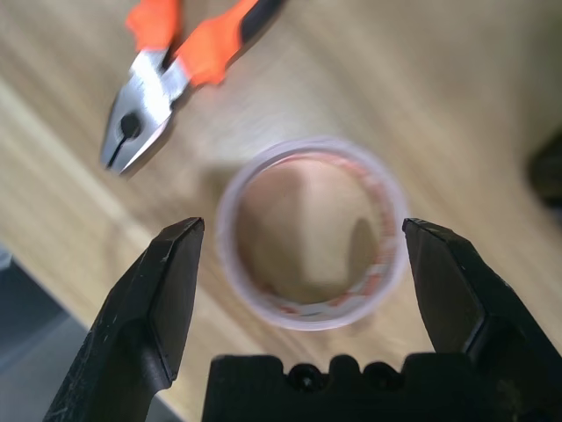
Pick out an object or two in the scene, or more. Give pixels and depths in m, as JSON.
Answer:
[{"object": "pliers", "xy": [176, 61], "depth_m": 0.143}, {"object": "tape roll", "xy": [307, 316], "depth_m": 0.156}]

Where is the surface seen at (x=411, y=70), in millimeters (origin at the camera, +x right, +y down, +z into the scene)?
(63, -64, 160)

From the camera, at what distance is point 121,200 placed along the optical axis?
15.4 centimetres

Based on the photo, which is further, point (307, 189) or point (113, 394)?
point (307, 189)

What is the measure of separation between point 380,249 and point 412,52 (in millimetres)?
93

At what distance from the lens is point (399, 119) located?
162 millimetres

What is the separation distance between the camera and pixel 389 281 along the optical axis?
16.1cm

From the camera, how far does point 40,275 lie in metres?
0.153

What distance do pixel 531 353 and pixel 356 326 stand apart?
0.106 meters

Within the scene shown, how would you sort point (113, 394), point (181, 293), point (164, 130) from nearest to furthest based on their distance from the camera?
point (113, 394) < point (181, 293) < point (164, 130)

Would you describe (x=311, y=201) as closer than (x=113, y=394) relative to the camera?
No

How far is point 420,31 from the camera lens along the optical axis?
15.9 centimetres

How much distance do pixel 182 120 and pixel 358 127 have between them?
0.081 meters

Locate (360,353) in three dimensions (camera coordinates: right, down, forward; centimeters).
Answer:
(4.1, 7.1, 16.8)

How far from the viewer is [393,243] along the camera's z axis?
0.164 metres

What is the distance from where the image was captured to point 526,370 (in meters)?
0.066

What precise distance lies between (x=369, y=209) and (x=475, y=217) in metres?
0.054

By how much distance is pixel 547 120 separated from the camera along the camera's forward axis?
0.167m
